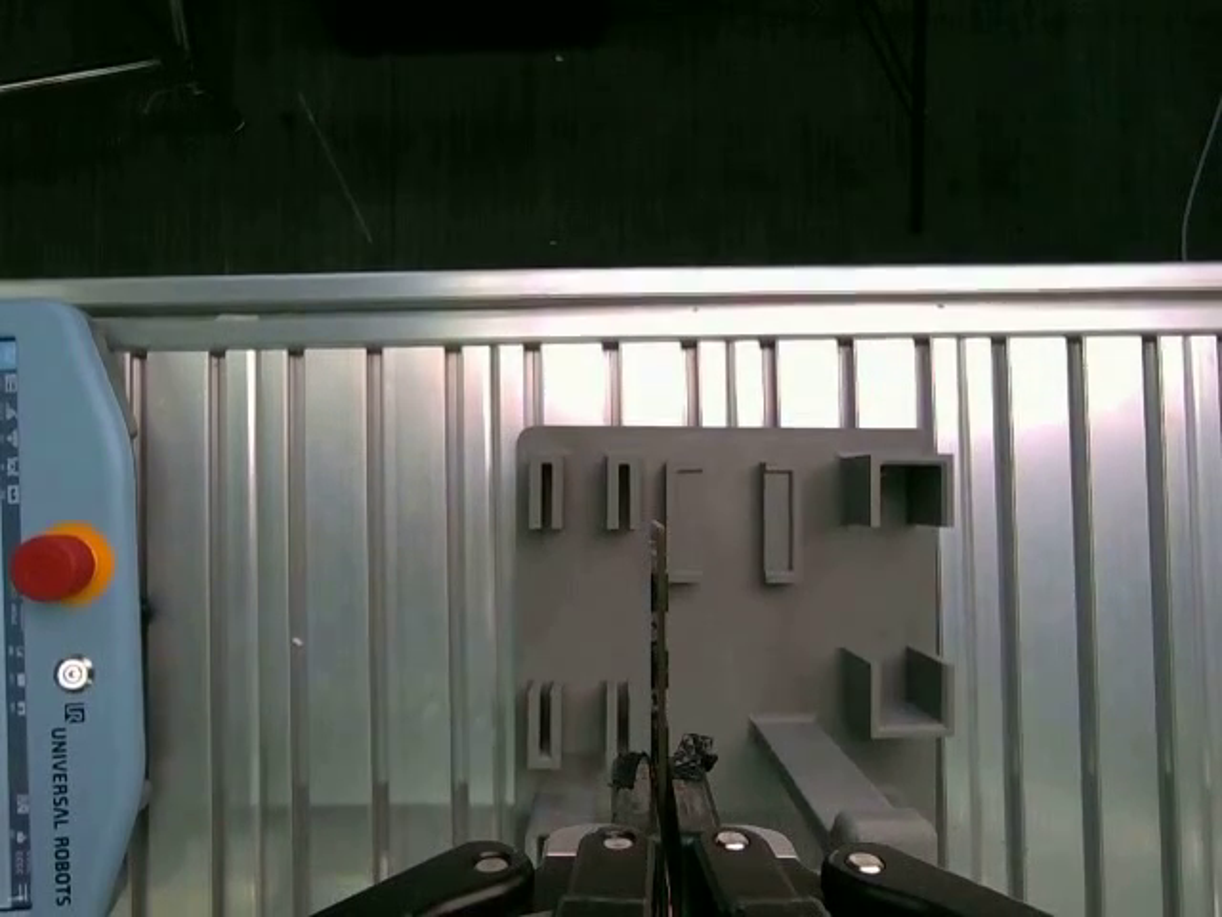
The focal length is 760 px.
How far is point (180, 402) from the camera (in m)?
0.374
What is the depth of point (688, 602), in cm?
36.9
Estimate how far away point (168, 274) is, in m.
1.172
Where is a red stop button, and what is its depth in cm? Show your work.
Location: (52, 564)
Edge pixels: (53, 533), (53, 600)
Size in pixels = 600 − 533 = 67 px
True size ≈ 2.9 cm
Distance from the camera = focal length × true size / size in pixels = 760 × 2.9 / 67 = 32.9 cm
